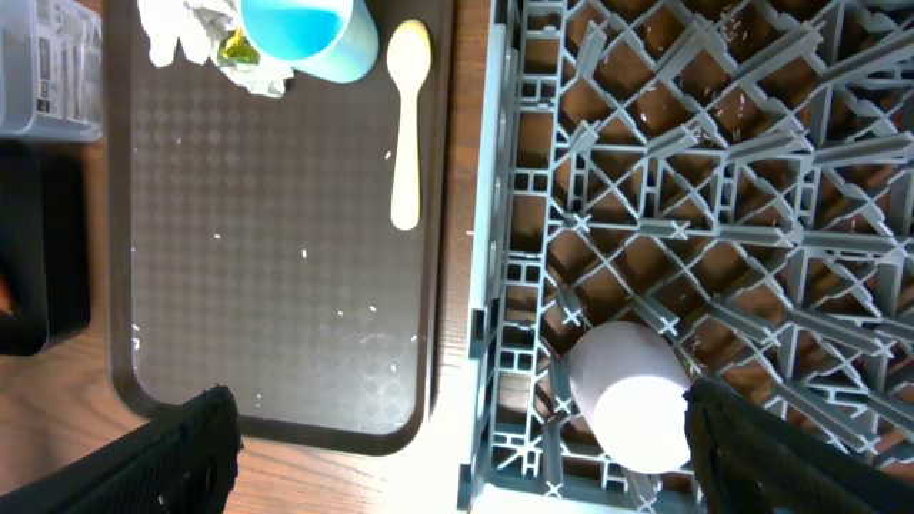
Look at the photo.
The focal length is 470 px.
The brown tray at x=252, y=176 on the left side of the tool? -> Yes.
The yellow spoon on the left side of the tool? -> Yes.
tcp to the brown tray along the approach axis, how far -> Around 309 mm.
